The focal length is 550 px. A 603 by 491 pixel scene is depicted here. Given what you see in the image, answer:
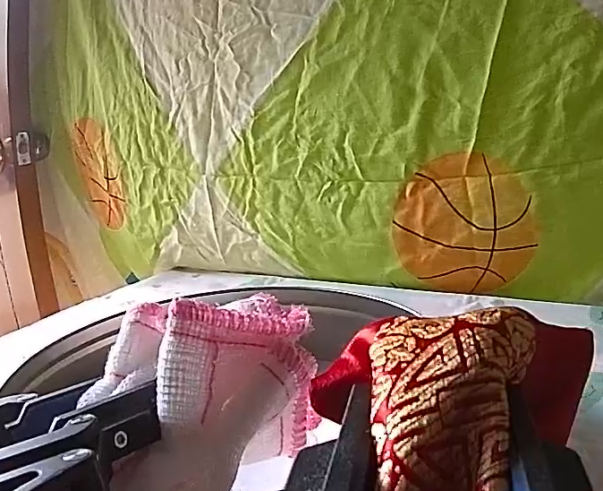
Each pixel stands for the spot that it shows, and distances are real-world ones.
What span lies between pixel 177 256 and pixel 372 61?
1.291 ft

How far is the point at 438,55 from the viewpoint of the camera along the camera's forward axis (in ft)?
1.521

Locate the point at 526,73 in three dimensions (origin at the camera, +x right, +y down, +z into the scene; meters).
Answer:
(0.185, -0.149, 0.423)

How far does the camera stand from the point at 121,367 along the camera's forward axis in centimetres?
18.1

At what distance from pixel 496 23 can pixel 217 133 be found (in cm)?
34.2

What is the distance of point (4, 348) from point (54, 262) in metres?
0.435

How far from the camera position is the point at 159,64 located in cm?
66.8

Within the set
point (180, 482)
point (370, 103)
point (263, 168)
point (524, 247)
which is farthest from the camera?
point (263, 168)

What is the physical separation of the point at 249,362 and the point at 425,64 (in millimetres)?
383

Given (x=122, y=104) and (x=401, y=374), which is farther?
(x=122, y=104)

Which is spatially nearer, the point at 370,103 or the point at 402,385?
the point at 402,385

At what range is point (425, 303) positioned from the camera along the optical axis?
1.733ft

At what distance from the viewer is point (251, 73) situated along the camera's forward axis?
0.588 metres

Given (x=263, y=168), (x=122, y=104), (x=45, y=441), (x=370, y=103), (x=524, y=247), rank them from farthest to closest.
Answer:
(x=122, y=104) > (x=263, y=168) > (x=370, y=103) > (x=524, y=247) > (x=45, y=441)

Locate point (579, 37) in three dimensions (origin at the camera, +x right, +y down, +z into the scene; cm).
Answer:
(22.1, -17.6, 38.8)

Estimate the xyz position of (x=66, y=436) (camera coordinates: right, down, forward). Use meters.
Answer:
(-0.065, 0.049, 0.132)

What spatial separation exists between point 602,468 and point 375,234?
34.8cm

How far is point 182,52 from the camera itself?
64.1 centimetres

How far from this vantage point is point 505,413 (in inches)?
3.70

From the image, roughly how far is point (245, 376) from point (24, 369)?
0.740 feet

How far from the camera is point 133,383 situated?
0.571 ft

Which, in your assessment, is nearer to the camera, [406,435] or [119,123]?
[406,435]

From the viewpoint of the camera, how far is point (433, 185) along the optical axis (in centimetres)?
50.2
